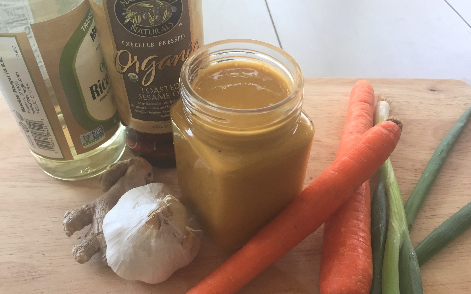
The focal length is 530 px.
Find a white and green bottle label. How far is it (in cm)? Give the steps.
Position in the image: (88, 80)
Edge pixels: (89, 9), (97, 141)
Apparent size = sqrt((97 - 89)^2 + (141 - 9)^2) = 132 px
Real size ≈ 7.5 cm
Distance = focal length * real size / apparent size = 530 * 7.5 / 132 = 30.1 cm
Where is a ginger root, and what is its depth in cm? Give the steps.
Position in the image: (104, 204)
Edge pixels: (73, 253), (139, 157)
Apparent size = sqrt((139 - 73)^2 + (253 - 157)^2) = 116 px
Real size ≈ 6.7 cm
Distance = focal length * real size / apparent size = 530 * 6.7 / 116 = 30.6 cm
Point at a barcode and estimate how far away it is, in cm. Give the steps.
Position in the image: (39, 134)
Edge pixels: (29, 119), (52, 150)
Apparent size = sqrt((52 - 29)^2 + (150 - 119)^2) = 39 px
Real size ≈ 2.2 cm
Distance = focal length * real size / apparent size = 530 * 2.2 / 39 = 29.9 cm
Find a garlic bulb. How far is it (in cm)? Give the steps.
Position in the image: (149, 234)
Edge pixels: (148, 281), (151, 183)
Apparent size = sqrt((151 - 148)^2 + (281 - 183)^2) = 98 px
Real size ≈ 5.2 cm
Distance = focal length * real size / apparent size = 530 * 5.2 / 98 = 28.1 cm
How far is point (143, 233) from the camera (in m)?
0.272
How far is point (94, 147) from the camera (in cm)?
32.7
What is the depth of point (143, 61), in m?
0.289
